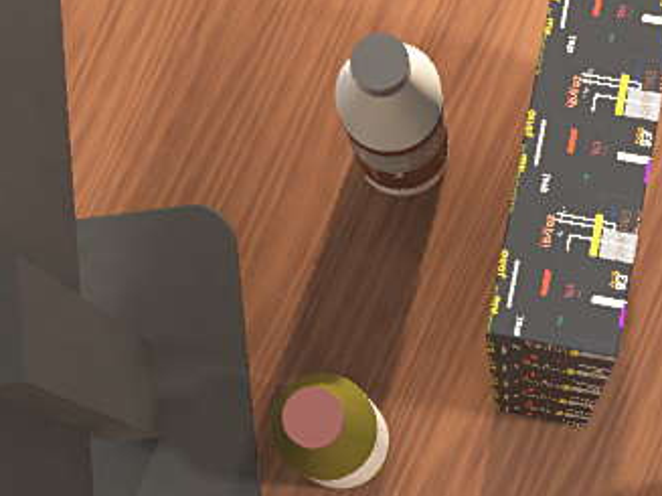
Prompt: Quick one: depth of the bottle at (331, 432) in mm? A rough figure will do.
Response: 790

Prompt: Quick one: depth of point (652, 243) in mm? A rough figure will do.
Response: 940

Prompt: Quick one: depth of the box at (588, 146) in mm? A rough figure will do.
Response: 652

Prompt: Quick one: depth of point (45, 98) in mm? A rough figure will do.
Response: 872

Prompt: Quick one: depth of point (517, 213) in mm? A rough figure will do.
Response: 650

Prompt: Quick one: depth of point (175, 337) in mm? A rough figure will do.
Response: 950

Prompt: Does the camera see point (379, 134) from a shorter distance than point (549, 100)? True or false?
Response: False

Prompt: What's the range from the camera to point (171, 314) in mm? A rough figure will do.
Response: 953

